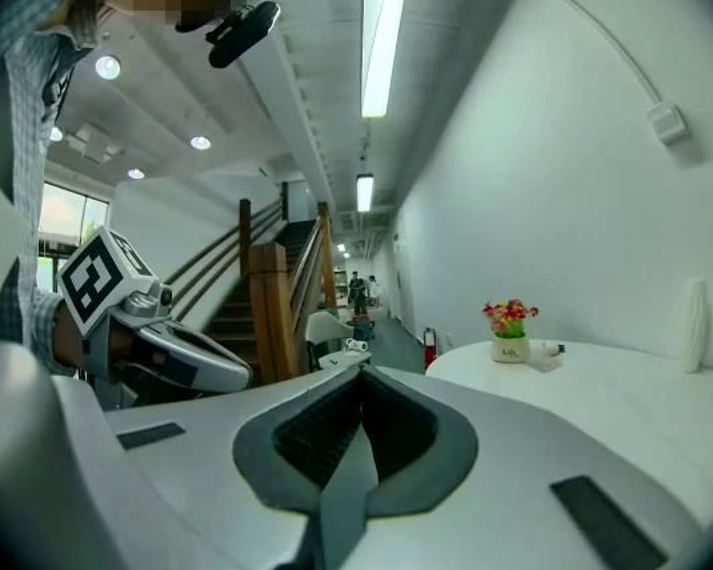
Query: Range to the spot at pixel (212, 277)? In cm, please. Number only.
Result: 233.8
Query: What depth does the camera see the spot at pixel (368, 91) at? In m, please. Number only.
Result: 0.955
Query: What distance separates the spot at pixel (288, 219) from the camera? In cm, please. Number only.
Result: 509.9
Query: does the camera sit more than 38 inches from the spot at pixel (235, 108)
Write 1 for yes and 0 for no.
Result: 1
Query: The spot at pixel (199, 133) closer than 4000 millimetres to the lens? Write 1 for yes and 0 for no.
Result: 1
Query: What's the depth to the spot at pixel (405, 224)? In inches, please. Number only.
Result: 119.0
